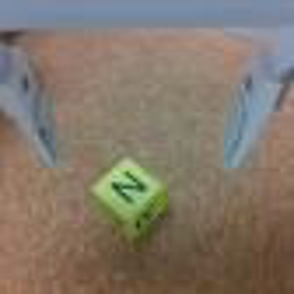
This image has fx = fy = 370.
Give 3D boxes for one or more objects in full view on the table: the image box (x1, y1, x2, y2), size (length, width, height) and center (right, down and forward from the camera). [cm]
1. yellow letter cube: [94, 158, 164, 238]; [3.5, 3.5, 3.5]; [-1.2, 3.8, 25.5] cm

